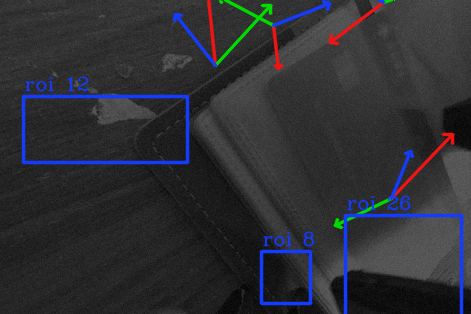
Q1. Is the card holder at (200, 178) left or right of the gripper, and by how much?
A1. Left 18 mm

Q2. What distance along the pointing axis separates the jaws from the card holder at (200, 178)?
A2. 9 mm

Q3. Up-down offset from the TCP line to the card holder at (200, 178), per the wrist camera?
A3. Up 37 mm

